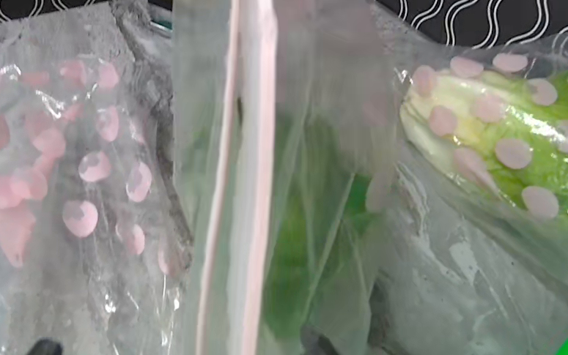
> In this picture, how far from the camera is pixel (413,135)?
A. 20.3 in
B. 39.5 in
A. 20.3 in
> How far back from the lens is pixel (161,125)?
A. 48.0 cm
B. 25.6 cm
A. 48.0 cm
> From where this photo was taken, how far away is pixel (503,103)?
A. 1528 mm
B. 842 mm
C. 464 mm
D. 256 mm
C. 464 mm
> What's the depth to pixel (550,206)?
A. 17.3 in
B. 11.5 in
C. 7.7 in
A. 17.3 in
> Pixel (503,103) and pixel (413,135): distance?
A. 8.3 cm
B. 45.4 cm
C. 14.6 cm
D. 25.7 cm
A. 8.3 cm
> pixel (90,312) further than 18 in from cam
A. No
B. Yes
A. No
